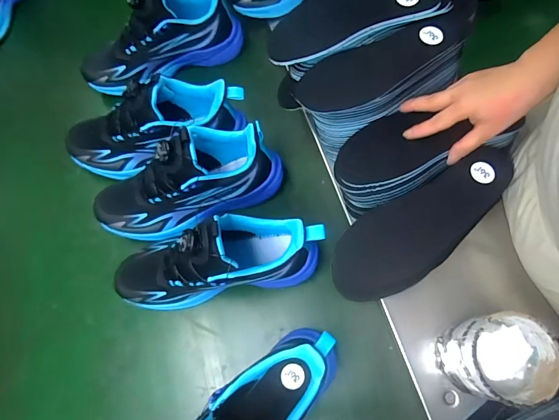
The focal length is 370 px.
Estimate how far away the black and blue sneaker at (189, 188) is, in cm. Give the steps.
Edge pixels: (98, 221), (275, 152)
True size across the view ≈ 25.0 cm
Apparent size = √((275 - 98)² + (221 - 152)²) = 190 px
Distance from the camera = focal length × true size / apparent size = 370 × 25.0 / 190 = 48.7 cm
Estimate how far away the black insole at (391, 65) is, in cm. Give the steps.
Edge pixels: (294, 99), (468, 29)
True size across the view ≈ 21.7 cm
Apparent size = √((468 - 294)² + (99 - 29)²) = 188 px
Distance from the camera = focal length × true size / apparent size = 370 × 21.7 / 188 = 42.7 cm
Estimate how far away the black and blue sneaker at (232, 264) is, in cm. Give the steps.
Edge pixels: (114, 280), (325, 236)
True size across the view ≈ 26.2 cm
Apparent size = √((325 - 114)² + (280 - 236)²) = 216 px
Distance from the camera = focal length × true size / apparent size = 370 × 26.2 / 216 = 44.9 cm
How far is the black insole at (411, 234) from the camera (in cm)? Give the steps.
Edge pixels: (332, 276), (513, 174)
True size across the view ≈ 23.7 cm
Apparent size = √((513 - 332)² + (276 - 174)²) = 208 px
Distance from the camera = focal length × true size / apparent size = 370 × 23.7 / 208 = 42.2 cm
